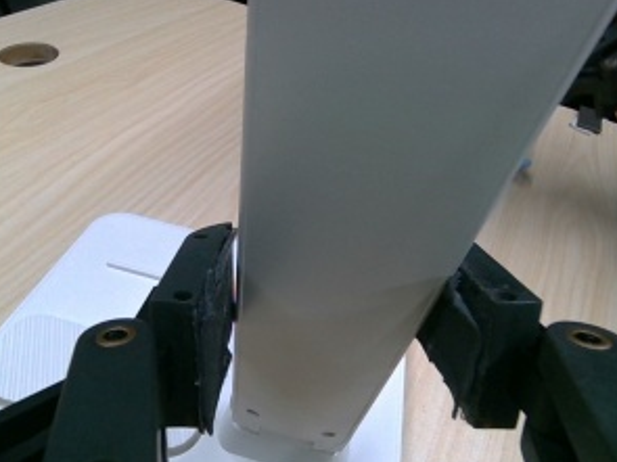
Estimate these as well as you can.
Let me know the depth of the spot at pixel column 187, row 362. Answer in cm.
7.5 centimeters

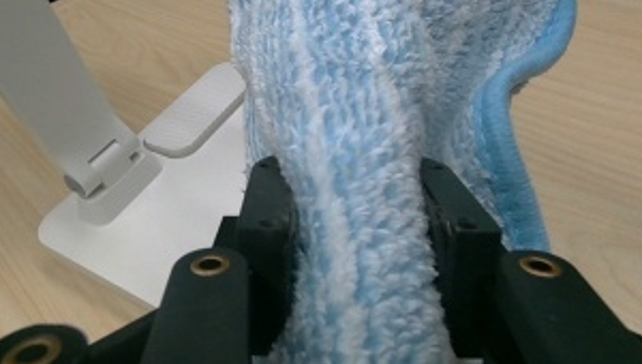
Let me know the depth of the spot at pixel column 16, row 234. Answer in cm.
25.4 centimeters

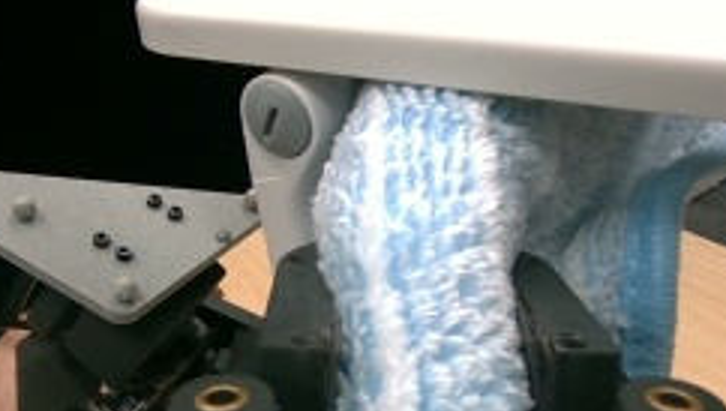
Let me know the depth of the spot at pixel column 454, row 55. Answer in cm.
8.6 centimeters

